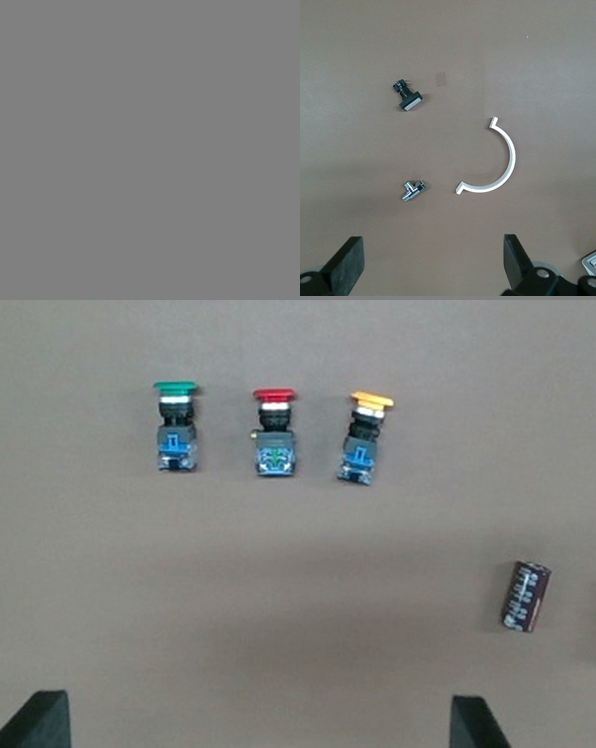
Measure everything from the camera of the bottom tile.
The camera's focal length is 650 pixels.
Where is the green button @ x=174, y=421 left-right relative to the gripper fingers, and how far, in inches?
4.2 inches to the left
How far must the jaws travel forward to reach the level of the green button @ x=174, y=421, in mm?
~430 millimetres
